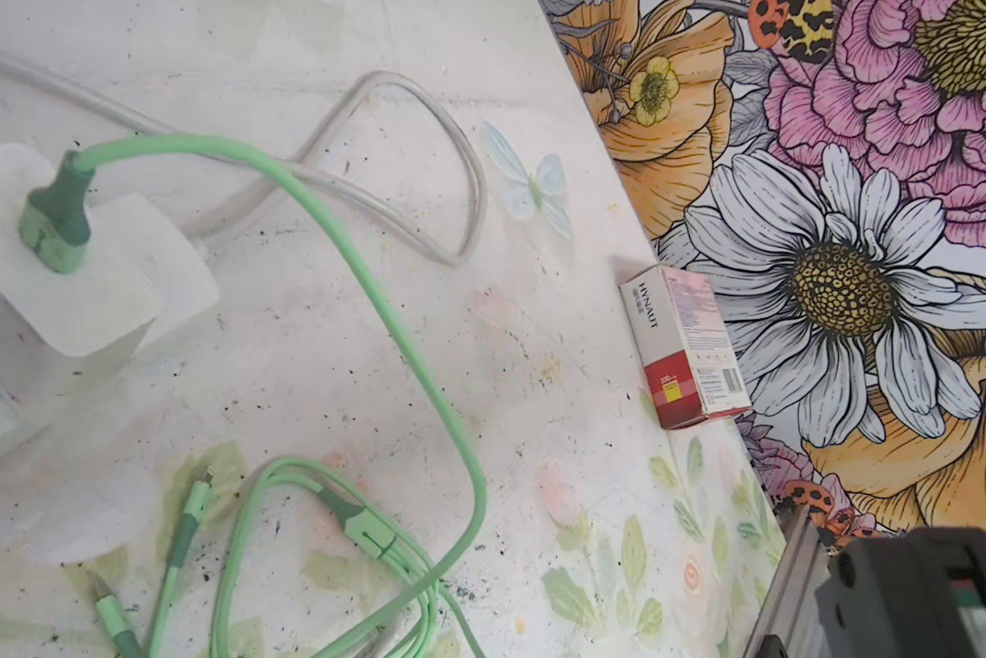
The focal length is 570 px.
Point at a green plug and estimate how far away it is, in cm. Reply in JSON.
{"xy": [55, 228], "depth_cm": 14.5}
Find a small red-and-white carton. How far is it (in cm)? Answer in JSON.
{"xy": [693, 371], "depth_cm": 49.1}
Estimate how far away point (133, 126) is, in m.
0.263
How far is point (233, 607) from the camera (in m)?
0.229
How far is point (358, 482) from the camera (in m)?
0.285
